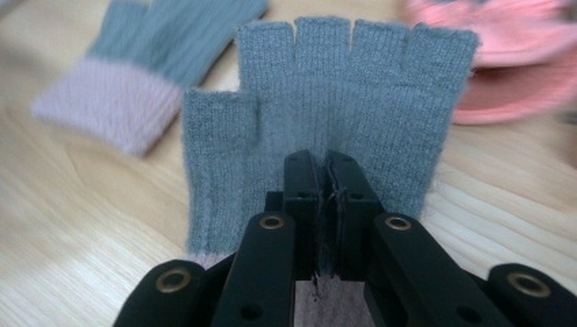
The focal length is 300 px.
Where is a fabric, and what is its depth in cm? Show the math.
Pixel: (355, 98)
Endpoints: (183, 145), (446, 133)
Span in the image = √((446 − 183)² + (145 − 133)²) = 263 px
Physical span ≈ 9.3 cm
Depth = focal length × physical span ÷ span in the image = 300 × 9.3 ÷ 263 = 10.6 cm
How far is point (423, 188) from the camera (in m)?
0.116
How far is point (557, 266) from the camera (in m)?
0.152
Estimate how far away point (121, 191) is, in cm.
17.5
